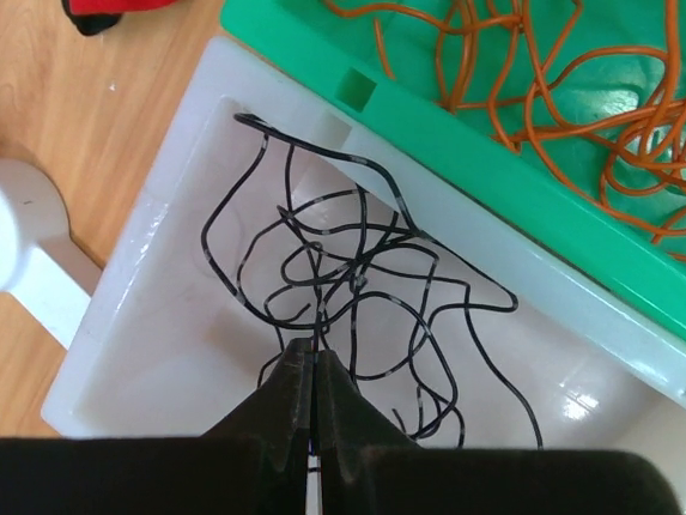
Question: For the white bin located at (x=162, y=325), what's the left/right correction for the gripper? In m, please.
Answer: Left by 0.046 meters

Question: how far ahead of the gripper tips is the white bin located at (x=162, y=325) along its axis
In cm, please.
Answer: 1.0 centimeters

